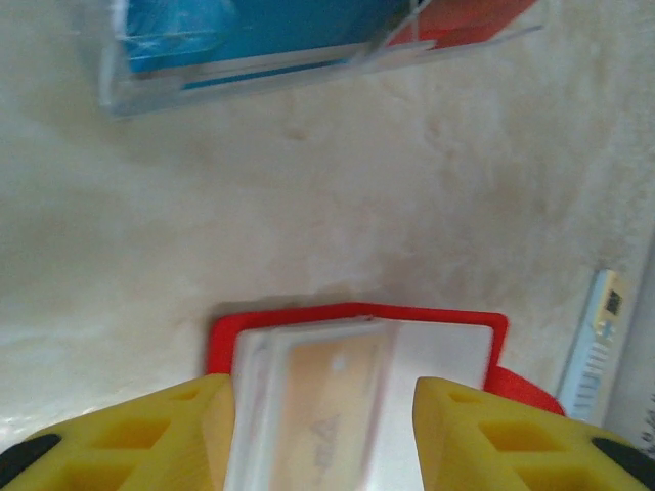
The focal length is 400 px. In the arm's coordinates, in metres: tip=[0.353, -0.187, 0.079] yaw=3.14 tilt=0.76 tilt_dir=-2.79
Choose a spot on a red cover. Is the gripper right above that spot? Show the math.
Red cover: at (226, 337)
Spot straight below the gripper: (202, 317)
Error right in the picture ≈ 0.006 m
Error up in the picture ≈ -0.008 m
Picture right, in the arm's axes = (cos(yaw), sin(yaw)) = (cos(3.14), sin(3.14)) = (-1.000, 0.002)
Picture up, in the arm's axes = (-sin(yaw), cos(yaw)) = (-0.002, -1.000)
Move = error right × picture right + error up × picture up = 0.006 × (-1.000, 0.002) + (-0.008) × (-0.002, -1.000) = (-0.006, 0.008) m
Target = tip + move = (0.353, -0.187) + (-0.006, 0.008) = (0.347, -0.179) m
Length of the move = √((-0.006)² + 0.008²) = 0.010 m
Lined up (within 0.02 m)? 0.010 < 0.02, so yes
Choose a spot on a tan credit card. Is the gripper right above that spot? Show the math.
Tan credit card: at (333, 375)
Spot straight below the gripper: (202, 317)
Error right in the picture ≈ 0.048 m
Error up in the picture ≈ -0.034 m
Picture right, in the arm's axes = (cos(yaw), sin(yaw)) = (cos(3.14), sin(3.14)) = (-1.000, 0.002)
Picture up, in the arm's axes = (-sin(yaw), cos(yaw)) = (-0.002, -1.000)
Move = error right × picture right + error up × picture up = 0.048 × (-1.000, 0.002) + (-0.034) × (-0.002, -1.000) = (-0.048, 0.034) m
Target = tip + move = (0.353, -0.187) + (-0.048, 0.034) = (0.305, -0.153) m
Length of the move = √((-0.048)² + 0.034²) = 0.059 m
Lined up (within 0.02 m)? 0.059 ≥ 0.02, so no
